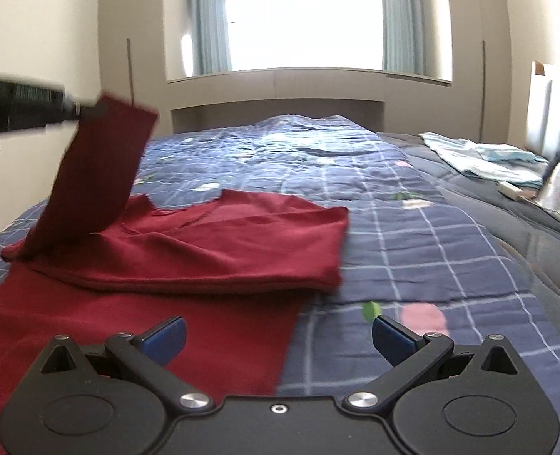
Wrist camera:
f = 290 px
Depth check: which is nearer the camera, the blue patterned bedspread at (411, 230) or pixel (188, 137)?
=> The blue patterned bedspread at (411, 230).
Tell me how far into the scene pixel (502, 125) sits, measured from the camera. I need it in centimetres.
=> 153.0 cm.
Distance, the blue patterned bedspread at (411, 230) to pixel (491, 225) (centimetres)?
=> 22.2 cm.
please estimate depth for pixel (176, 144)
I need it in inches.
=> 40.8 in.
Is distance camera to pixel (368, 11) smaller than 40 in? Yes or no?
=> No.
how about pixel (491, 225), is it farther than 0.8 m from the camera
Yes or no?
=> No.
